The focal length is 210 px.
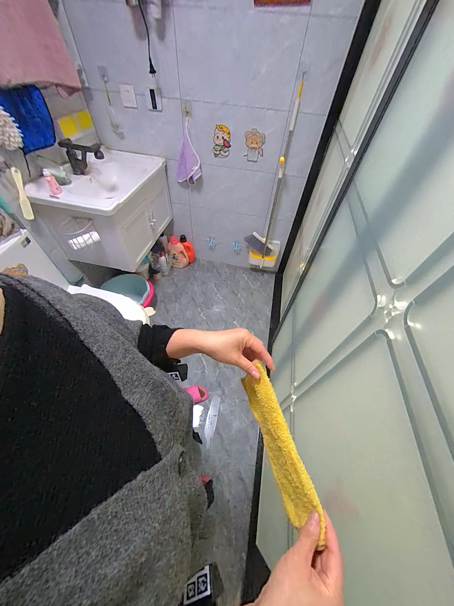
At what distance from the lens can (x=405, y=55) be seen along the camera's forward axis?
1.360 feet

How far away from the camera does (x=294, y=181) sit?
1332mm

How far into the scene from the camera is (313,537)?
0.876ft

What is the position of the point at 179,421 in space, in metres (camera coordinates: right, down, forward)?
(-0.065, 0.164, 0.291)

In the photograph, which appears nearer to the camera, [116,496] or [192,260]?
[116,496]

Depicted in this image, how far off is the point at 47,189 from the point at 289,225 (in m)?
1.451

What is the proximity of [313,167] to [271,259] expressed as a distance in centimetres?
70.1

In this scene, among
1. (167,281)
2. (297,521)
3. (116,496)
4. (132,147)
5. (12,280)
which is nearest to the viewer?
(116,496)

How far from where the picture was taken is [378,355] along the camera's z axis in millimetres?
379

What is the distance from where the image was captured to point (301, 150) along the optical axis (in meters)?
1.188

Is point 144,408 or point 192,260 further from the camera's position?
point 192,260

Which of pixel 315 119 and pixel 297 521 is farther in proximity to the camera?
pixel 315 119

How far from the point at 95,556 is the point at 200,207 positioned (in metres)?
1.760

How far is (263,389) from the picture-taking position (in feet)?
1.194

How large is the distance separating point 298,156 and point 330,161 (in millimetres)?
191

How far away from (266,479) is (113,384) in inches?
48.54

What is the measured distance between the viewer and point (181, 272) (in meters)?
1.895

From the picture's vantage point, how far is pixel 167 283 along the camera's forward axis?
6.214 feet

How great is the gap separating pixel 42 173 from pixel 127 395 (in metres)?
1.216

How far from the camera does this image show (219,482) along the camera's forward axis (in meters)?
1.098

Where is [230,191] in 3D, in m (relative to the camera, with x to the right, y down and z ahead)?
(0.023, -0.795, 1.509)

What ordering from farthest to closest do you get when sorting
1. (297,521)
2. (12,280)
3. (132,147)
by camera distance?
(132,147) → (297,521) → (12,280)

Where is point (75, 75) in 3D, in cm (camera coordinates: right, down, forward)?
(-63.8, -95.7, 89.0)
